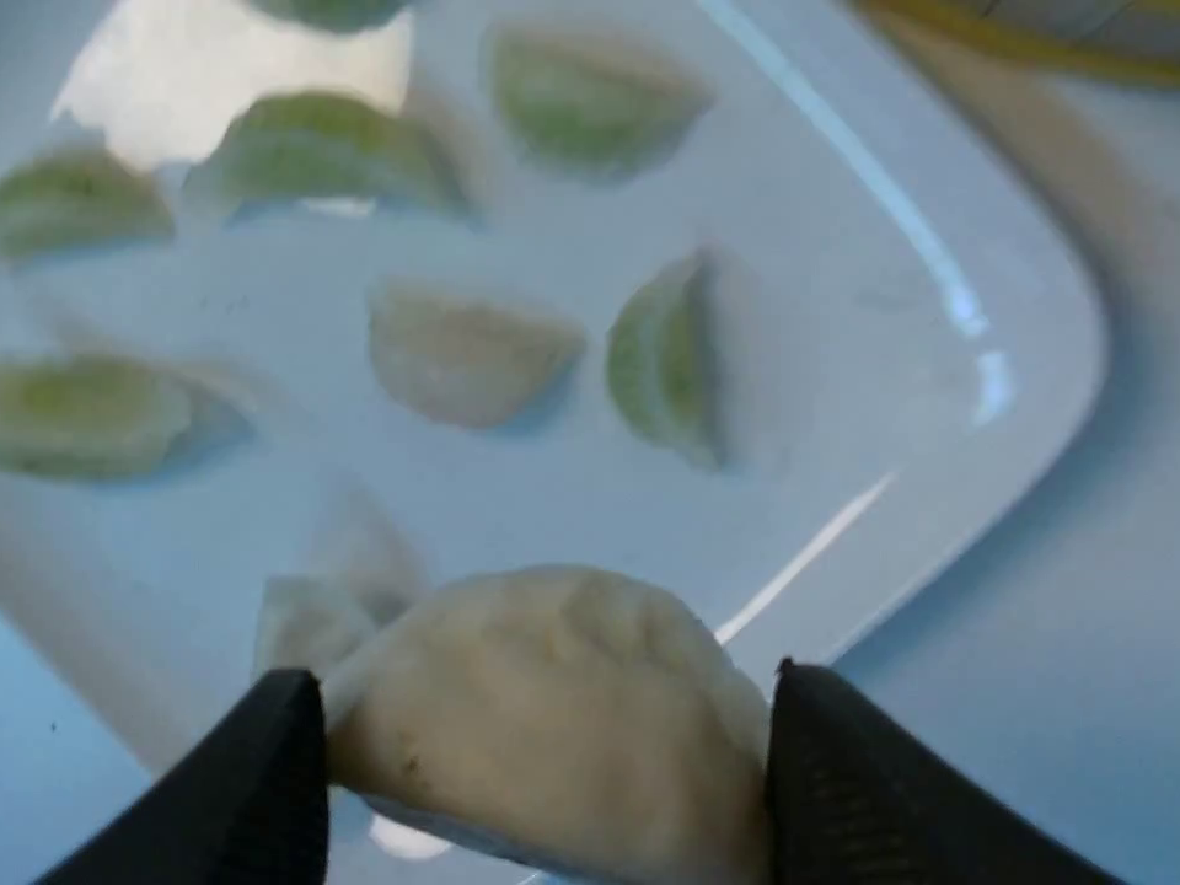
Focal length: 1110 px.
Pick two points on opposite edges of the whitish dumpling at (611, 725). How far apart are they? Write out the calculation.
Real size ≈ 4.5 cm
Opposite edges: (330, 725), (767, 725)
Size in pixels = 767 - 330 = 437 px
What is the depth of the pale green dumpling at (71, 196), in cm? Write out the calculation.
Real size ≈ 2.3 cm
Opposite edges: (64, 150), (80, 247)
Size in pixels = √((80 - 64)² + (247 - 150)²) = 98 px
Depth = focal length · real size / size in pixels = 1110 · 2.3 / 98 = 26.1 cm
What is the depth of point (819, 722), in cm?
10.0
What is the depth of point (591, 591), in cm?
11.4
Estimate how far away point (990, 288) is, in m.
0.220
